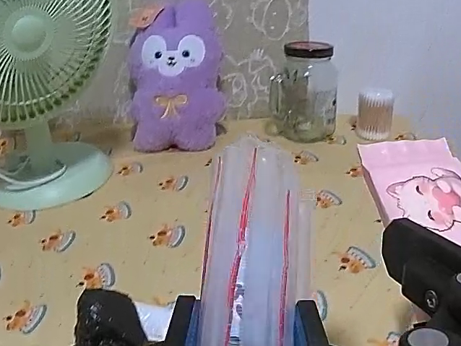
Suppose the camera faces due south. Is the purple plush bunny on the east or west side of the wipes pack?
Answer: east
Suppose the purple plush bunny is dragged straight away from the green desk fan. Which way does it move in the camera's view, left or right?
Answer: right
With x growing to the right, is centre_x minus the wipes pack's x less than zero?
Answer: yes
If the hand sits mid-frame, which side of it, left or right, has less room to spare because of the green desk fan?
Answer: left
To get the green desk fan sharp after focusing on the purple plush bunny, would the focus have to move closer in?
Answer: yes
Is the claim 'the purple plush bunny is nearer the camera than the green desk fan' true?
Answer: no
